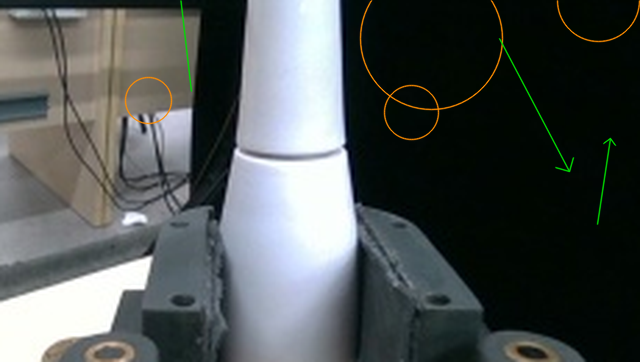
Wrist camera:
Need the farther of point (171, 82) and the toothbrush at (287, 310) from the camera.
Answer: Point (171, 82)
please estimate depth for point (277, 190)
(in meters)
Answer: ~0.087 m
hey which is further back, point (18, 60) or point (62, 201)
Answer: Point (62, 201)
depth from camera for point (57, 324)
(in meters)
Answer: ~0.395 m
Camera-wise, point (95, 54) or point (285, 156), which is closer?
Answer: Point (285, 156)
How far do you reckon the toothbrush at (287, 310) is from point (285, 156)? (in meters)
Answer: ~0.022 m
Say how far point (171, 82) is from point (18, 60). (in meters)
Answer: ~0.420 m
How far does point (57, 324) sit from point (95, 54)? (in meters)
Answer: ~1.139 m
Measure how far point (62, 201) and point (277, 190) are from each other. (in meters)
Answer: ~1.755 m
